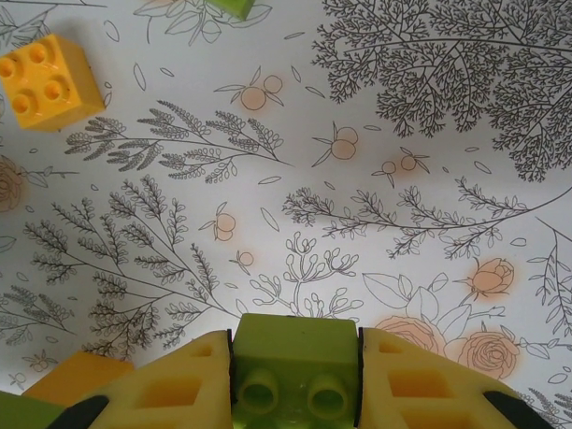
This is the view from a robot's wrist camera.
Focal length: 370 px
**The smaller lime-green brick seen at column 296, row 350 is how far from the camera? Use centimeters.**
8.6 centimeters

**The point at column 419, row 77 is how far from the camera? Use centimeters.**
16.1 centimeters

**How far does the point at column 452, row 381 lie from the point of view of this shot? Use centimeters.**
7.0 centimeters

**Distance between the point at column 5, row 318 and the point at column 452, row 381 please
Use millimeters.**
225 millimeters

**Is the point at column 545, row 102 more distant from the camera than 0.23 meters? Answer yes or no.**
no

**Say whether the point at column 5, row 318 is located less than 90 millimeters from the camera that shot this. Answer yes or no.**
no

